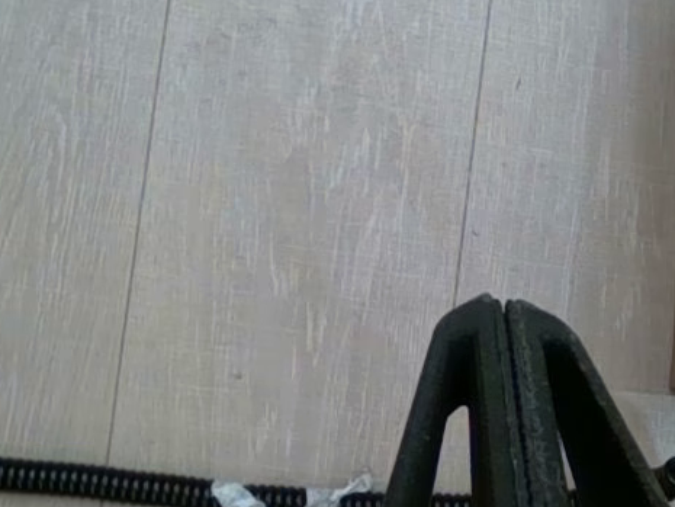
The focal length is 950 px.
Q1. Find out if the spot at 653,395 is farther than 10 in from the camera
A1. yep

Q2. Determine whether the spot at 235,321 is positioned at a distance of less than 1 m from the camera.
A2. yep

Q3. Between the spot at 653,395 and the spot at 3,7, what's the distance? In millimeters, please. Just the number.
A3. 488

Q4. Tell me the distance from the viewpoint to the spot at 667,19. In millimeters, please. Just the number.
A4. 637

